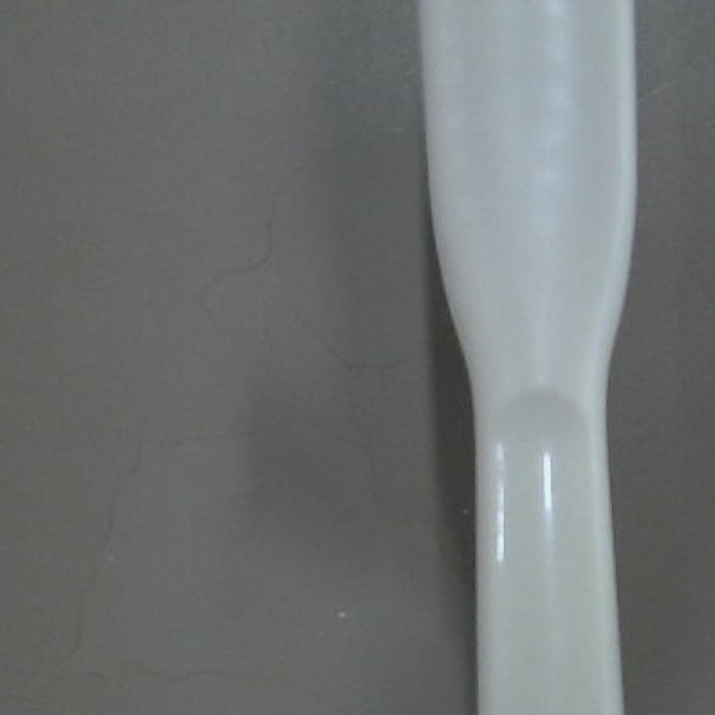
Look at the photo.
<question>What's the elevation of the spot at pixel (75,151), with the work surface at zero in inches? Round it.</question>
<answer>0</answer>
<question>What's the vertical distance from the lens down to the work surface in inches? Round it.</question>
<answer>10</answer>
